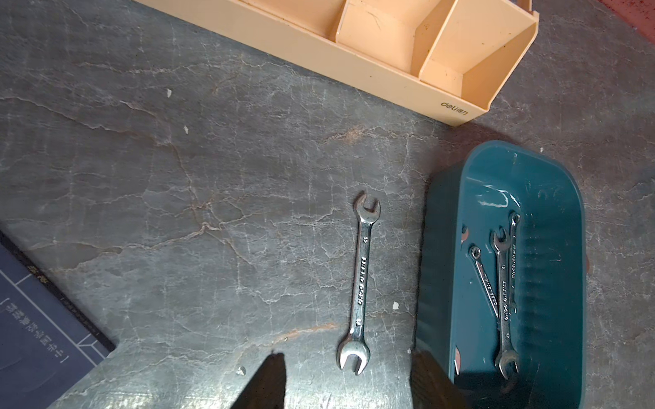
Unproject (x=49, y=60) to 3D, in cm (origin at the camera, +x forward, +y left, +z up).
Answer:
(21.0, 19.1, 9.3)

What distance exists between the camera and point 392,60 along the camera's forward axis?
255mm

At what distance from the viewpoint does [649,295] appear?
39.9cm

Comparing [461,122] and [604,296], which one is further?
[604,296]

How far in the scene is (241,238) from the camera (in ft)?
0.767

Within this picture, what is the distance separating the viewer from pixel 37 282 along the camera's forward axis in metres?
0.188

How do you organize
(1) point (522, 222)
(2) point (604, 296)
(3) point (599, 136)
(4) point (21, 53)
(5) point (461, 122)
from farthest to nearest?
(3) point (599, 136) > (2) point (604, 296) > (1) point (522, 222) > (5) point (461, 122) > (4) point (21, 53)

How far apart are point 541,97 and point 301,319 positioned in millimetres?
412

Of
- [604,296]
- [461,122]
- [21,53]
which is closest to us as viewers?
[21,53]

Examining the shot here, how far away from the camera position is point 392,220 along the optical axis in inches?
10.91

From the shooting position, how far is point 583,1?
42.1 cm

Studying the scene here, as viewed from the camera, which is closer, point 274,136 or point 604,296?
point 274,136

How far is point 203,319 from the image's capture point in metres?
0.220

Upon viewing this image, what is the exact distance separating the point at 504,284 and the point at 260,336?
0.867ft

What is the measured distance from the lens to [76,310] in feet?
0.643

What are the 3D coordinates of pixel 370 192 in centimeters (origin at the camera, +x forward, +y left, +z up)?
(27.3, -4.4, 1.1)

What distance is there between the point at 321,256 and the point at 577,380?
269 millimetres

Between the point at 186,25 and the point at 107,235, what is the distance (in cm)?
16.5

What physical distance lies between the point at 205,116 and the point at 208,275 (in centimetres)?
11.9

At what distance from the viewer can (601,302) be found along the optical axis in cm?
36.2

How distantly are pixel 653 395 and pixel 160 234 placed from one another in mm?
674

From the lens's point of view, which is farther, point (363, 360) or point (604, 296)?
point (604, 296)

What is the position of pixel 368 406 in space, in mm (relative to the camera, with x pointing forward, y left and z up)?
(249, -38, -171)
